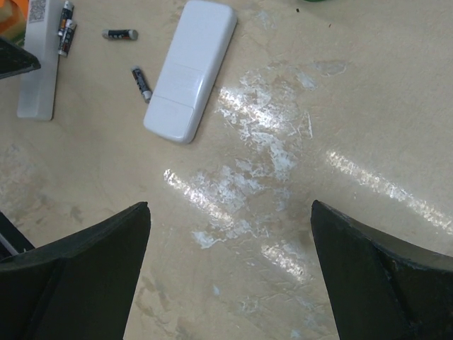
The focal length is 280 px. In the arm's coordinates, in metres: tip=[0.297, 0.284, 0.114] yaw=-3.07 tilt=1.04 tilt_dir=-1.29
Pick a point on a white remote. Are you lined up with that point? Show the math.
White remote: at (207, 25)
Where the gripper would land if lowered vertically: (269, 208)
Gap right in the picture ≈ -0.050 m
Gap up in the picture ≈ 0.167 m
Picture right, in the arm's axes = (cos(yaw), sin(yaw)) = (cos(-3.07), sin(-3.07)) = (-0.997, -0.072)
Picture up, in the arm's axes = (-sin(yaw), cos(yaw)) = (0.072, -0.997)
Move = gap right × picture right + gap up × picture up = -0.050 × (-0.997, -0.072) + 0.167 × (0.072, -0.997) = (0.062, -0.163) m
Target = tip + move = (0.297, 0.284) + (0.062, -0.163) = (0.359, 0.121) m
Length of the move = √(0.062² + (-0.163)²) = 0.174 m
Lined up (within 0.02 m)? 0.174 ≥ 0.02, so no
